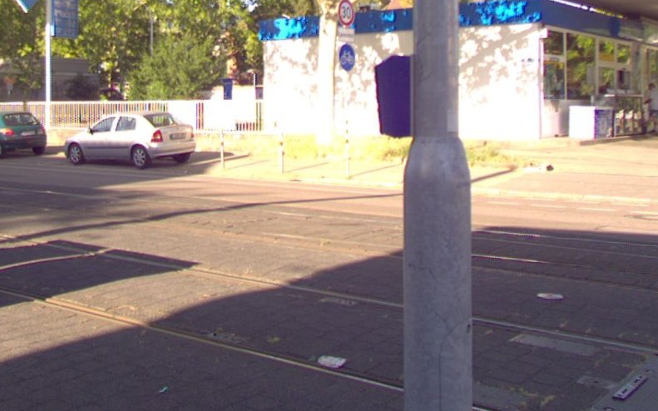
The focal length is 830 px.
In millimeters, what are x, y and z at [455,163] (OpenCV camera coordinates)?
(2780, -943, 19179)

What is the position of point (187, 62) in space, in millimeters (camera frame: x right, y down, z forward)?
(-5380, -5245, 31010)

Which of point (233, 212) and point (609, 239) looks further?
point (233, 212)

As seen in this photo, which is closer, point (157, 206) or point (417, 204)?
point (157, 206)

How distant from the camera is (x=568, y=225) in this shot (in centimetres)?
999

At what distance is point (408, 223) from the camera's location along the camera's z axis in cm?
987

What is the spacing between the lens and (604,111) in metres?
24.9

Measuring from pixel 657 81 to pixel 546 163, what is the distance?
57.7 ft

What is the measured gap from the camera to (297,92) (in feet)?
91.8

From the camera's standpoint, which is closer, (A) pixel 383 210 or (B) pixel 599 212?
(A) pixel 383 210

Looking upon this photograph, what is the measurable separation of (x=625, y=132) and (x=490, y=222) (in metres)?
18.2

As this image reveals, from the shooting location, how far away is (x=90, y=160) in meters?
22.0

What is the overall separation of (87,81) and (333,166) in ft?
122

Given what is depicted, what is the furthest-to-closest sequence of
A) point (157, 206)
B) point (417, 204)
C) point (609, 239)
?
point (417, 204) > point (157, 206) > point (609, 239)

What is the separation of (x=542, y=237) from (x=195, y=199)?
17.5 ft

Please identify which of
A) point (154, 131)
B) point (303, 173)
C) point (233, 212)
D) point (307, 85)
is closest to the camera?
point (233, 212)

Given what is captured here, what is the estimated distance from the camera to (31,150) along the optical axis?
25.0 m

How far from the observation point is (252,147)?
24.1 meters

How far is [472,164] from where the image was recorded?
62.0ft

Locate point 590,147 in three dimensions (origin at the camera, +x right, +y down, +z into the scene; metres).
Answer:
(6.78, -1.56, 23.02)

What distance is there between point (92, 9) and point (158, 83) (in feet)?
97.8

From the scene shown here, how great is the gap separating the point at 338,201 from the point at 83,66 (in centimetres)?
4766

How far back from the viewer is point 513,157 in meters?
19.7
